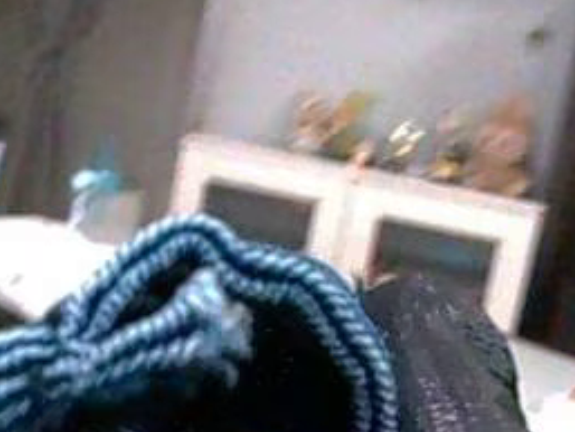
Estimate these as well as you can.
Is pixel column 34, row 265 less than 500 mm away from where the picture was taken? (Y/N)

N.

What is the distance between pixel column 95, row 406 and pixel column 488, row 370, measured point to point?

About 3.0 cm.

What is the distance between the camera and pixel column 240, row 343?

About 6.6 cm.

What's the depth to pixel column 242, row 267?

About 6.6 cm.

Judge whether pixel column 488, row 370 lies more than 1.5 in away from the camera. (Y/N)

Y.

